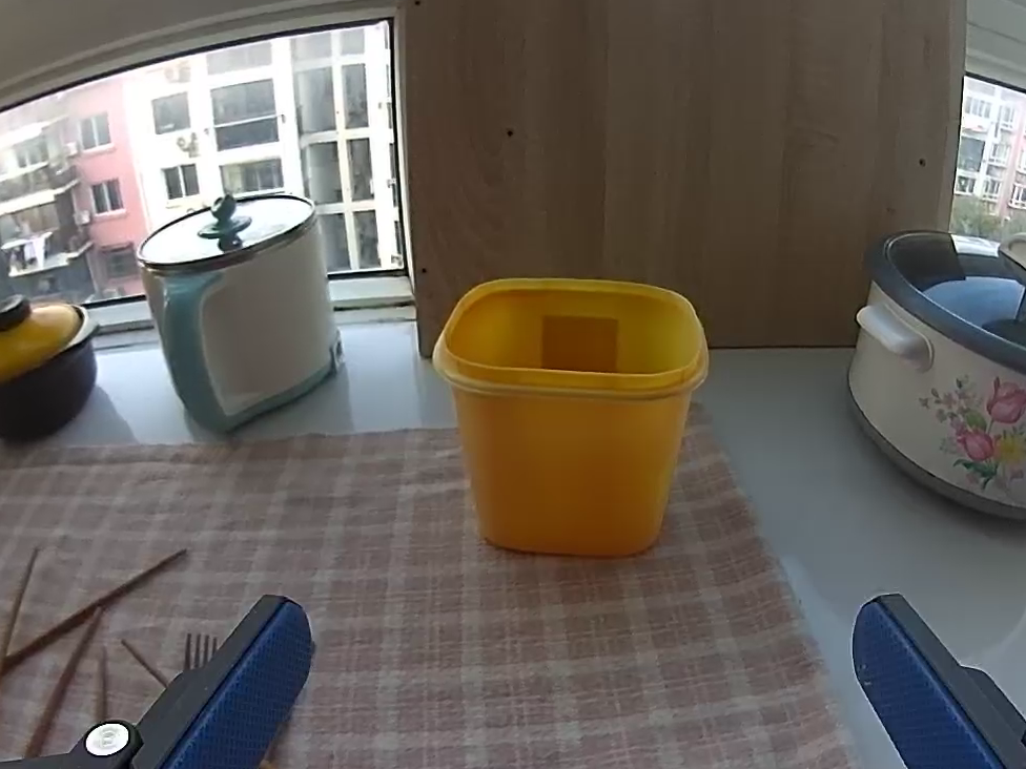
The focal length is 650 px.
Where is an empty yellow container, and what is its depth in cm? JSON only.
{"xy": [570, 418], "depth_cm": 32.9}
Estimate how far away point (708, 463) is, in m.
0.481
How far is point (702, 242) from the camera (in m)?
0.584
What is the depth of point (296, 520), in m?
0.417
